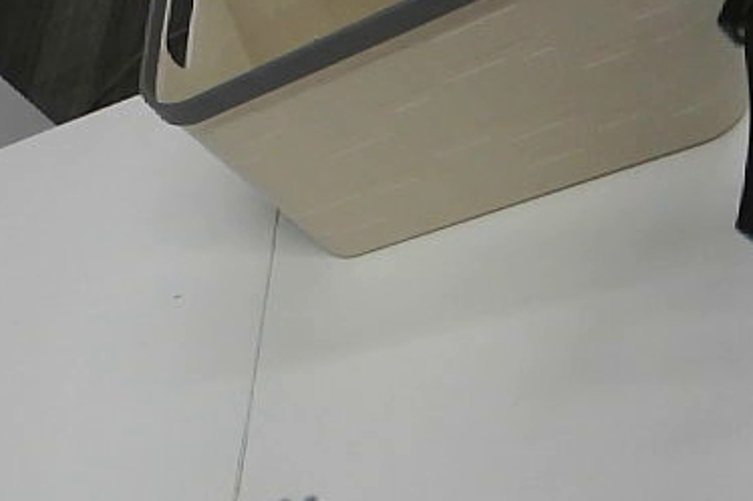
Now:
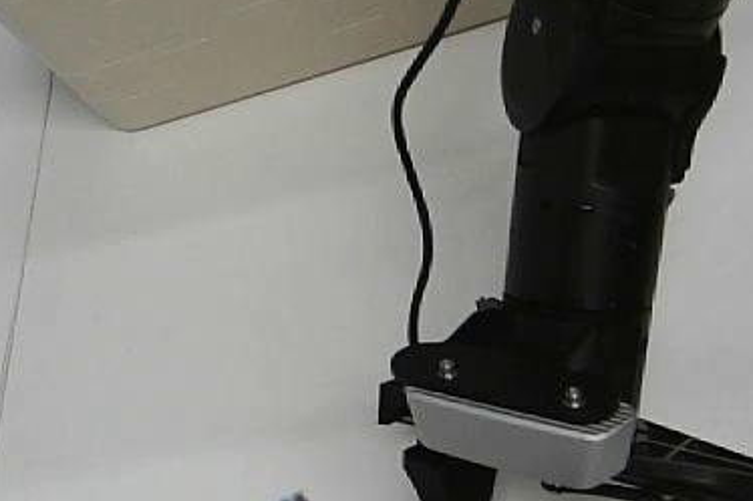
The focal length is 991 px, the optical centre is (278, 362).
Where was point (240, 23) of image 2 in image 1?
[445, 164]
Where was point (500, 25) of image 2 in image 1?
[692, 150]
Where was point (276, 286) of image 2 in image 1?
[482, 396]
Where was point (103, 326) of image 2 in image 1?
[325, 432]
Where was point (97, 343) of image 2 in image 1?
[319, 446]
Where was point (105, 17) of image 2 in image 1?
[328, 167]
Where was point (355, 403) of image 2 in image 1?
out of view
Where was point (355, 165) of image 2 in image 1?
[554, 284]
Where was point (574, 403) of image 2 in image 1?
moved
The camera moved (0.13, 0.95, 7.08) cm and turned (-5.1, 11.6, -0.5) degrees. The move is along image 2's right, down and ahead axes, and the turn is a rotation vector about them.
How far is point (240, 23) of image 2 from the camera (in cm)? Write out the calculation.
Same point in image 1: (445, 164)
Lens distortion: small
Corrected for the turn = (445, 164) rotated by (5.1, -11.6, 0.5) degrees = (246, 74)
Parallax in y = 74 - 23 = 51 px
Pixels from centre = 74 - 362 = -288 px
Depth = (focal length * move down - pixels from centre * move ahead) / parallax = (991 * 0.95 - (-288) * 7.08) / 51 = (941.45 - (-2039.04)) / 51 = 2980.49 / 51 = 58.4 cm
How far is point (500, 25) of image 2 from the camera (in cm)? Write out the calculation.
Same point in image 1: (692, 150)
Lens distortion: small
Corrected for the turn = (692, 150) rotated by (5.1, -11.6, 0.5) degrees = (480, 74)
Parallax in y = 74 - 25 = 49 px
Pixels from centre = 74 - 362 = -288 px
Depth = (focal length * move down - pixels from centre * move ahead) / parallax = (991 * 0.95 - (-288) * 7.08) / 49 = (941.45 - (-2039.04)) / 49 = 2980.49 / 49 = 60.8 cm
